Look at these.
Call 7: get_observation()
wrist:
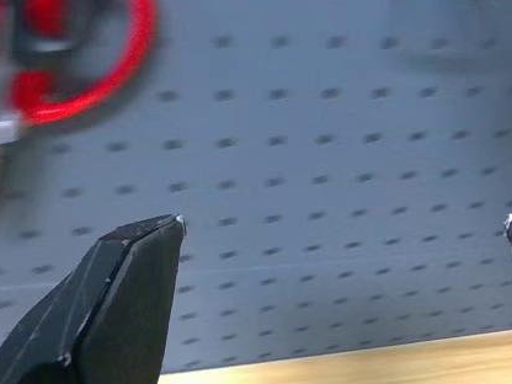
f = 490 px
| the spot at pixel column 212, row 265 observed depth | 274mm |
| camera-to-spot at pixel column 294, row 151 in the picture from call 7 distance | 239mm |
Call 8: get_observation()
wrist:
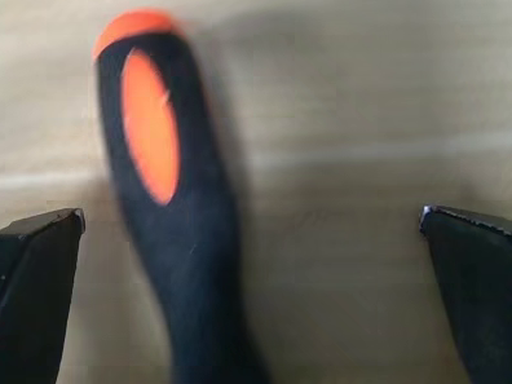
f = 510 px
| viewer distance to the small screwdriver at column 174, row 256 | 94mm |
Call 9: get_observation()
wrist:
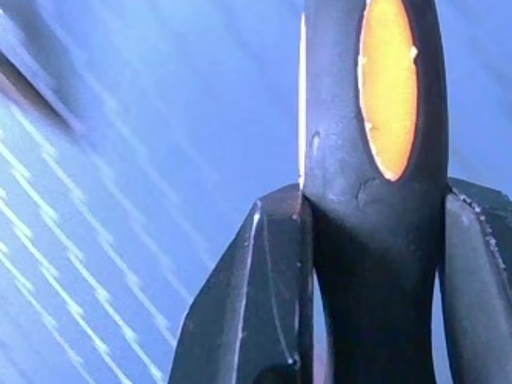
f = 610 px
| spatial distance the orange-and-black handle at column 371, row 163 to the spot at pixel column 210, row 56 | 172mm |
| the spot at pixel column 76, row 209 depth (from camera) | 319mm |
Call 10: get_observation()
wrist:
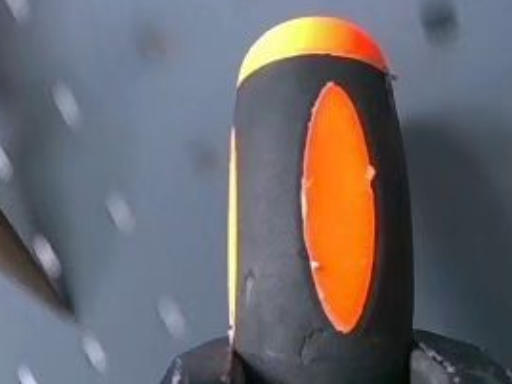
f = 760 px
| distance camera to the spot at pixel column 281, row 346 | 86mm |
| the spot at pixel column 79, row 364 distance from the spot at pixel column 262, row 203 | 107mm |
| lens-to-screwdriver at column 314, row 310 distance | 86mm |
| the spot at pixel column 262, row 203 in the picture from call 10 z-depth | 91mm |
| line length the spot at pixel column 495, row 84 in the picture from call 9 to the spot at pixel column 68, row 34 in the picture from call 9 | 188mm |
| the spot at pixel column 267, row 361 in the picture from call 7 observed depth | 330mm |
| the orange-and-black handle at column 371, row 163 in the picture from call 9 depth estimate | 89mm |
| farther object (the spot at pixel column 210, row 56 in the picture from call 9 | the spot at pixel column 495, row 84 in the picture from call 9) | The spot at pixel column 210, row 56 in the picture from call 9 |
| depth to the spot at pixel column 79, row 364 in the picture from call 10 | 179mm |
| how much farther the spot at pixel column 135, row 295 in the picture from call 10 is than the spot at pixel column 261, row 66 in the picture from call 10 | 72mm |
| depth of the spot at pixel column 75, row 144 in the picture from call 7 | 224mm |
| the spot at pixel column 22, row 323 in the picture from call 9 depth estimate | 382mm |
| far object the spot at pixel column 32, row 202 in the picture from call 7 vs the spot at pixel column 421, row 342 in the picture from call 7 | The spot at pixel column 421, row 342 in the picture from call 7 |
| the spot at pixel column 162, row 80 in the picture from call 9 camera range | 265mm |
